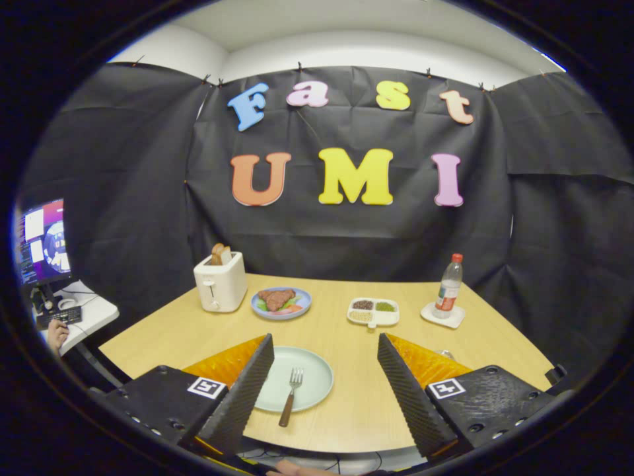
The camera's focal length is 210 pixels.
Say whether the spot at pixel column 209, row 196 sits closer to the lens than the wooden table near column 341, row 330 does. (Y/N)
N
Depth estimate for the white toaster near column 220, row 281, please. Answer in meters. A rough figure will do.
around 0.56 m
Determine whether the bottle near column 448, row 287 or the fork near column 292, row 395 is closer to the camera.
the fork
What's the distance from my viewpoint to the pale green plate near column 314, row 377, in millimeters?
around 340 mm
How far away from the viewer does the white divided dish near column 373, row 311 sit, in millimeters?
around 606 mm
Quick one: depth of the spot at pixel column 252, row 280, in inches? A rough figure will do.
around 36 in
